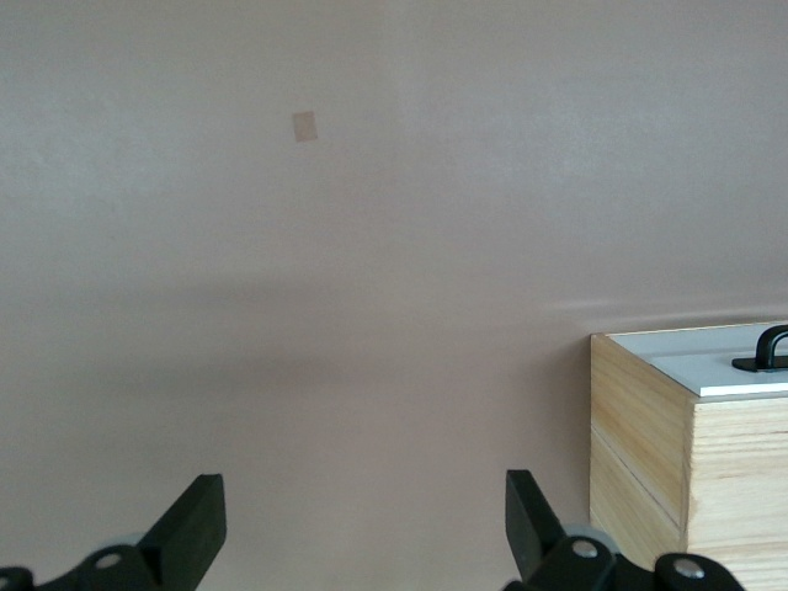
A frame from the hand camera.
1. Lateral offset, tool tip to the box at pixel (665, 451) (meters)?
Just about 0.247 meters right.
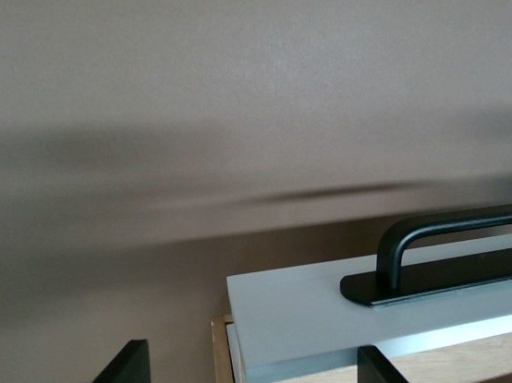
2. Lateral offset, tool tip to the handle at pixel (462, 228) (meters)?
Just about 0.106 meters right.
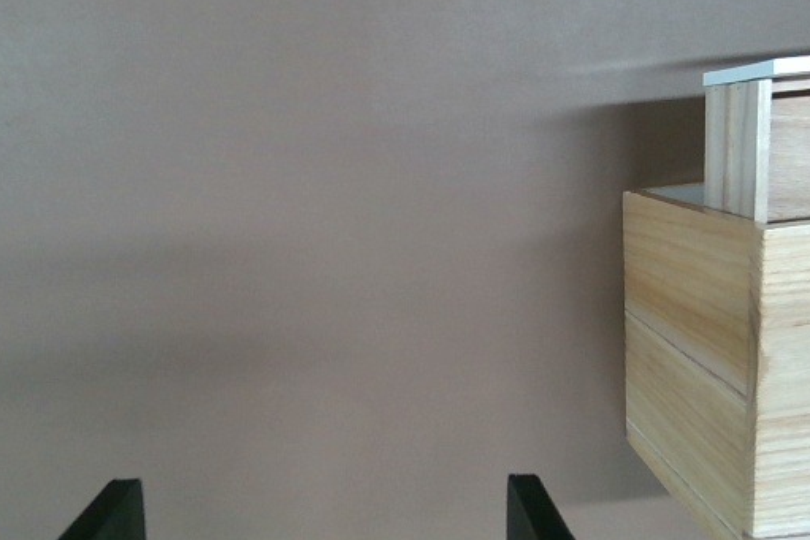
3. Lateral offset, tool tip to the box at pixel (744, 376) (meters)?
Just about 0.264 meters right.
